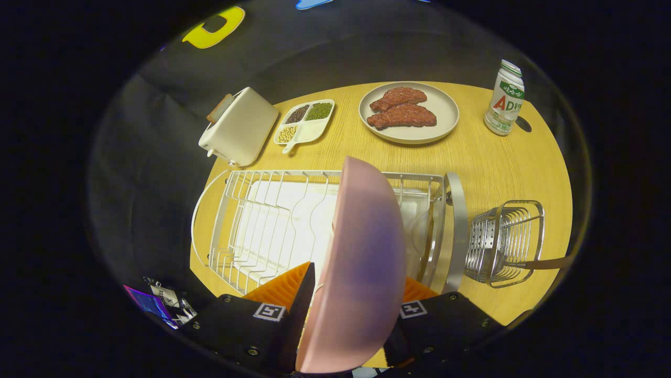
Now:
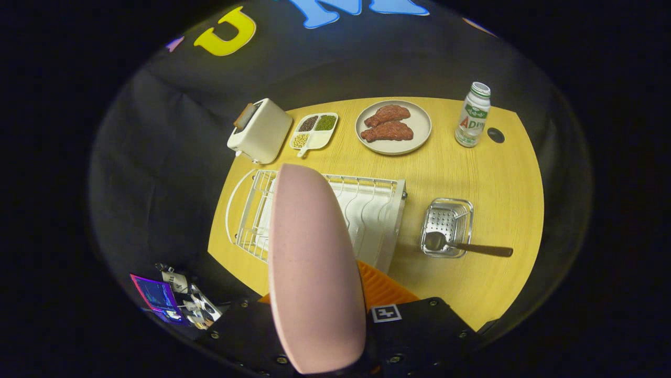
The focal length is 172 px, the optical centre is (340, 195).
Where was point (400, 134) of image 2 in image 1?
[420, 118]
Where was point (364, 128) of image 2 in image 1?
[370, 113]
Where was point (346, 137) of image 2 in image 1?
[347, 126]
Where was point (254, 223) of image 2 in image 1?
[229, 241]
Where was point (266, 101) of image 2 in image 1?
[246, 90]
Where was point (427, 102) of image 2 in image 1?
[442, 85]
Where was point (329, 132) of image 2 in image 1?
[324, 121]
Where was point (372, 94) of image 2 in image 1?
[375, 79]
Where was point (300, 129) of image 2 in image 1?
[287, 121]
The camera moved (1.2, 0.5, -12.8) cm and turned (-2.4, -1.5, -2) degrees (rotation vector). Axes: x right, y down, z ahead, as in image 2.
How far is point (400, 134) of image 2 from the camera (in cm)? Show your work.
Match in image 1: (420, 118)
Lens distortion: too large to triangulate
Estimated depth ≈ 37.5 cm
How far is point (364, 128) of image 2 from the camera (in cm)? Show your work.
Match in image 1: (370, 113)
Lens distortion: too large to triangulate
Estimated depth ≈ 43.0 cm
